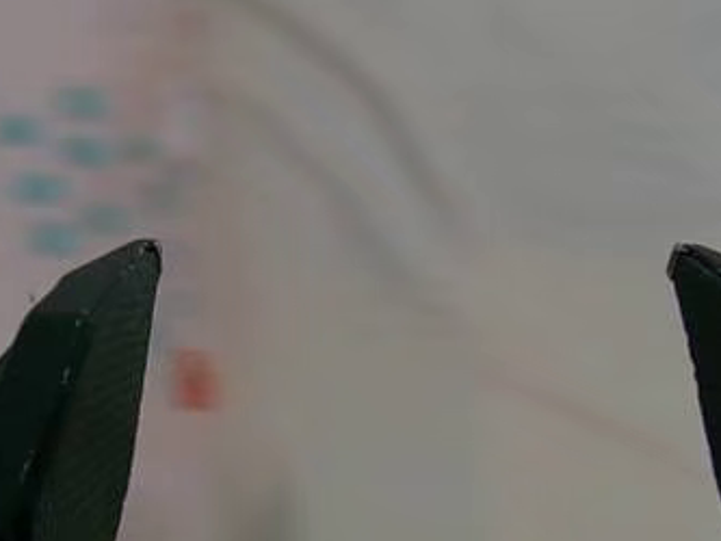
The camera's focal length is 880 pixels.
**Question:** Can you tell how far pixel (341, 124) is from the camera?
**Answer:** About 46.2 cm from the camera.

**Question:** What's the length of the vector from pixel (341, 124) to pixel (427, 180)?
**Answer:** approx 5.7 cm

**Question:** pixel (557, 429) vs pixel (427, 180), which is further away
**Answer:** Pixel (427, 180), by depth.

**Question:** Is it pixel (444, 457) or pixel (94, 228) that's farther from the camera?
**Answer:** I'd go with pixel (444, 457).

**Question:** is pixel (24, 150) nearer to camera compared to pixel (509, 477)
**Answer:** Yep

